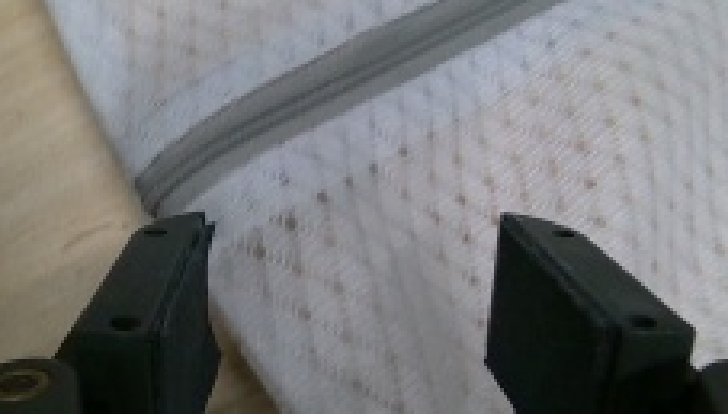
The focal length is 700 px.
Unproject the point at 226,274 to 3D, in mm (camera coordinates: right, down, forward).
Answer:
(-21, 10, 104)

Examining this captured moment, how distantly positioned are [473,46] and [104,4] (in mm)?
70

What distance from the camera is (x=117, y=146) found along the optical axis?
0.122 meters

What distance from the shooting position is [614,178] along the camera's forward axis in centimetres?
13.4

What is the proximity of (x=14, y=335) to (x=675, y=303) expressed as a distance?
0.114 metres

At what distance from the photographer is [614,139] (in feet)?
0.456

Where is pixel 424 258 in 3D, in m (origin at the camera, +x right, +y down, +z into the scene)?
(0.010, 0.009, 0.115)

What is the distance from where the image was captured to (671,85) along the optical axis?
0.145 meters

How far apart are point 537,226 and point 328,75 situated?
0.173ft

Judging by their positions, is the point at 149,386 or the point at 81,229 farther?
the point at 81,229

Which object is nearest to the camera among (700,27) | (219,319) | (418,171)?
(219,319)

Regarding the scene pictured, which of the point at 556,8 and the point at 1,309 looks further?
the point at 556,8

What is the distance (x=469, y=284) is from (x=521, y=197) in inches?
0.80

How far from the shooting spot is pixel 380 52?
0.446 ft

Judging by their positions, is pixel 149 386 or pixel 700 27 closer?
pixel 149 386

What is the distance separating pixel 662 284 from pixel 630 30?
54mm

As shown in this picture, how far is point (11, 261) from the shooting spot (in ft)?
0.375

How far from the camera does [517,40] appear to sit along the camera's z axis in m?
0.142

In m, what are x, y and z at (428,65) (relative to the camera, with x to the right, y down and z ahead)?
(0.012, -0.027, 0.137)

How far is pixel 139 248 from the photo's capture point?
0.295ft

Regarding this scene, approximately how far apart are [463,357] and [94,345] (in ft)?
0.192

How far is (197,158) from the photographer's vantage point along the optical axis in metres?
0.122

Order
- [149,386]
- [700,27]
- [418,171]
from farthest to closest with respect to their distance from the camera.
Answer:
[700,27]
[418,171]
[149,386]
